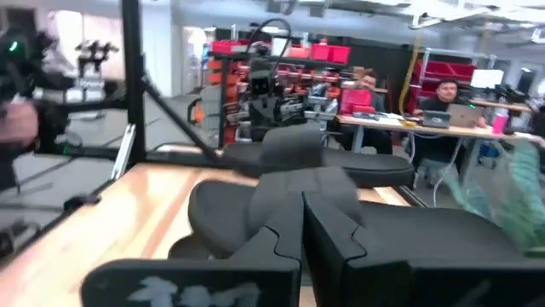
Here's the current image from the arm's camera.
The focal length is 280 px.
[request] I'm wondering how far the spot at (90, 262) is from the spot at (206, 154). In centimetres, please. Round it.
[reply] 43
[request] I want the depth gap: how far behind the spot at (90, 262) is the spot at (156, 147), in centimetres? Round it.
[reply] 46
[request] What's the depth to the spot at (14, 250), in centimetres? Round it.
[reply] 39
